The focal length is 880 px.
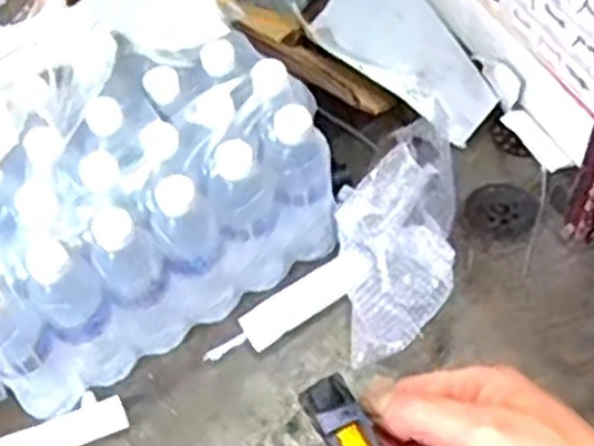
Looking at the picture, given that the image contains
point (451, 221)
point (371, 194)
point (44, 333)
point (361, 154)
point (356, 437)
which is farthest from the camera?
point (361, 154)

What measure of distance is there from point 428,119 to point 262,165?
276mm

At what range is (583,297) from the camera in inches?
35.95

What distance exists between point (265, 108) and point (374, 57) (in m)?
0.274

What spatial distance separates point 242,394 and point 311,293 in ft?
0.411

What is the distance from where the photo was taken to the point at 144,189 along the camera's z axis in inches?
30.27

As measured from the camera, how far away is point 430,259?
833mm

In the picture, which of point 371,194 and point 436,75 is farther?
point 436,75

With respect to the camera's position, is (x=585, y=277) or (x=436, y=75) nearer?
(x=585, y=277)

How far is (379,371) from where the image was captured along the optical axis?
88.7cm

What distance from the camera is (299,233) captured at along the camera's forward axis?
0.905 meters

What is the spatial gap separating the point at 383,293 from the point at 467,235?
17.1cm

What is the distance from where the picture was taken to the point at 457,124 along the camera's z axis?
994mm

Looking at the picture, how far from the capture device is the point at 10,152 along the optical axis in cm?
80.8

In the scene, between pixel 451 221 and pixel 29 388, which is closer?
pixel 29 388

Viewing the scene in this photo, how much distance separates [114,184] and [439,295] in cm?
31.2

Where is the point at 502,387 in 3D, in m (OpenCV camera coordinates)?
(0.090, 0.072, 0.385)

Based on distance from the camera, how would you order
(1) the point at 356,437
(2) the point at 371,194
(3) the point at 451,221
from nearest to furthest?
(1) the point at 356,437 → (2) the point at 371,194 → (3) the point at 451,221

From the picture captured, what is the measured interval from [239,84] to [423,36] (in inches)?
13.67

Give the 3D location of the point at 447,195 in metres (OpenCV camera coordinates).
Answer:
(0.164, -0.029, 0.954)

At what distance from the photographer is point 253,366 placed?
35.96 inches

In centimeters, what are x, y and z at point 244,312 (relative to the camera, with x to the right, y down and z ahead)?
(-5.6, 9.6, 93.6)

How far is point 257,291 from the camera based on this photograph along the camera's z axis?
93.9 cm
